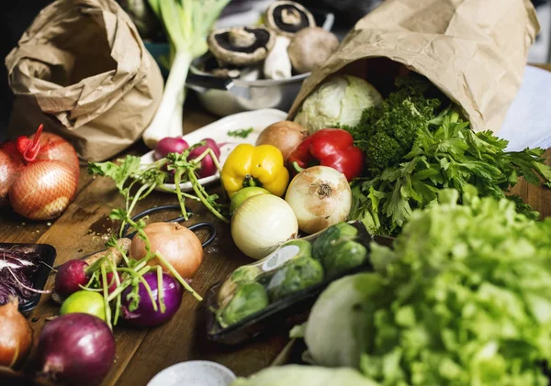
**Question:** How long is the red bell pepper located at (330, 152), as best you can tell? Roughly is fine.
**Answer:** My estimate is 9 cm.

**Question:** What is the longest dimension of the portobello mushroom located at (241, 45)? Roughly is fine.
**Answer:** It comes to about 10 cm.

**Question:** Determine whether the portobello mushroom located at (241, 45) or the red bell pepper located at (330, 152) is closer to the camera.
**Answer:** The red bell pepper sits closer.

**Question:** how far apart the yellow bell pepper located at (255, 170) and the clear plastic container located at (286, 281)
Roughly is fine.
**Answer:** I get 23 cm.

